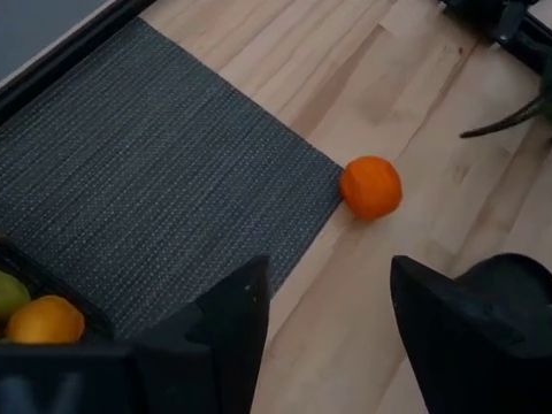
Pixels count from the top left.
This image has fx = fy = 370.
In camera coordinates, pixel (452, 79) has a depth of 55.3 cm.
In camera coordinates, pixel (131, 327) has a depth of 39.3 cm.
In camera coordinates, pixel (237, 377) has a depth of 7.3 cm.
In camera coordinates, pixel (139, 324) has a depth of 39.5 cm.
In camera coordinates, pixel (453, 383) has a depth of 7.2 cm.
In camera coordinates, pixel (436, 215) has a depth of 48.3 cm.
